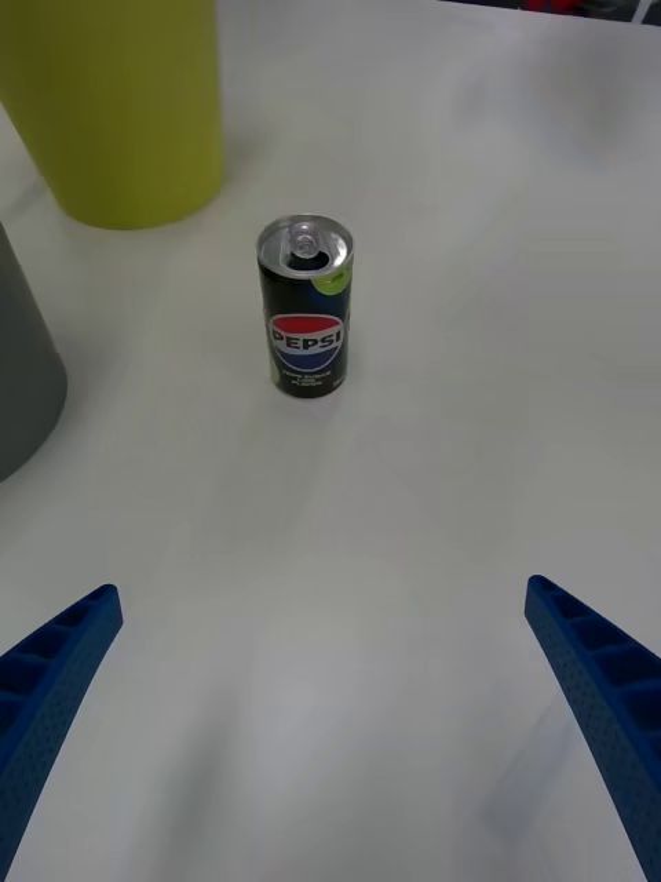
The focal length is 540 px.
- the can seen at column 309, row 306 est. width: 5 centimetres.
- the can seen at column 309, row 306 estimated length: 11 centimetres.
